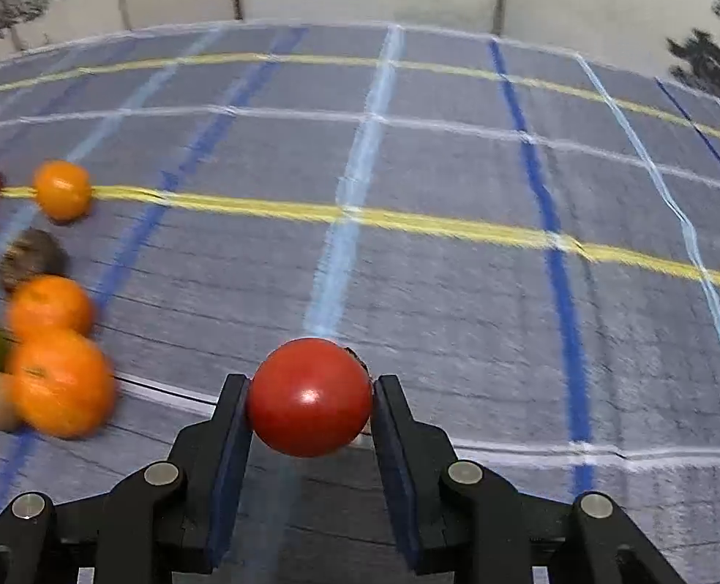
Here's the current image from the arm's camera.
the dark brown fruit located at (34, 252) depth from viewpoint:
17.4 cm
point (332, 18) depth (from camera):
72.8 cm
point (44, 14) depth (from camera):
91.6 cm
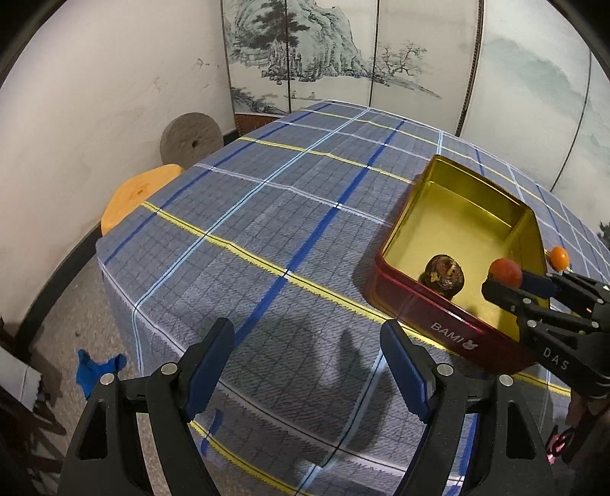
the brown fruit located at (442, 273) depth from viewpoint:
17.7 cm
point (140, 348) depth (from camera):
15.5 cm
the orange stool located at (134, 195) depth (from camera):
56.8 cm
